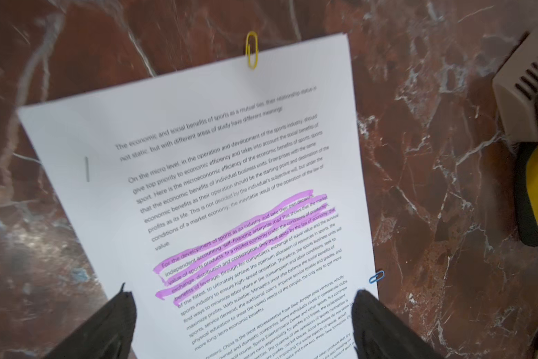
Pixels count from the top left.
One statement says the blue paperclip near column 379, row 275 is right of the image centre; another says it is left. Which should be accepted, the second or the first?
the first

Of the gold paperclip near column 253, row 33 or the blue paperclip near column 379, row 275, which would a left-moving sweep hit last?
the gold paperclip

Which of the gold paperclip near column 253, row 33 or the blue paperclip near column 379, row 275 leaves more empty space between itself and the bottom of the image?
the gold paperclip

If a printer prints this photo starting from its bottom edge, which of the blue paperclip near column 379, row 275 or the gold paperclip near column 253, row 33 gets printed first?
the blue paperclip

